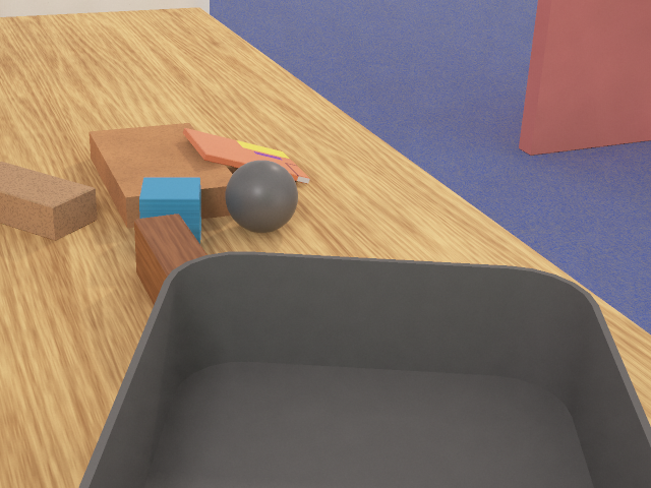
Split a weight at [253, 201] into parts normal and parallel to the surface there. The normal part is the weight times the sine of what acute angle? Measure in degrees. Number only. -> 14
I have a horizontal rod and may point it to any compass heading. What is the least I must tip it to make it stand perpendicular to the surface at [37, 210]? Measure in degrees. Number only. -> 0
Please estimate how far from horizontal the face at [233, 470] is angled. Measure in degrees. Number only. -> 0
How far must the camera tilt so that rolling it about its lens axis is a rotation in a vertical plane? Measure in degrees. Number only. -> 25
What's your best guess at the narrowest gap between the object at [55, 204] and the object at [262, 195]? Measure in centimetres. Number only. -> 8
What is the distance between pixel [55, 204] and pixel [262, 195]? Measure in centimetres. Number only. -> 12
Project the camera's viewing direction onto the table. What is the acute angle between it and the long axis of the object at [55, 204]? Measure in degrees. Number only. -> 62
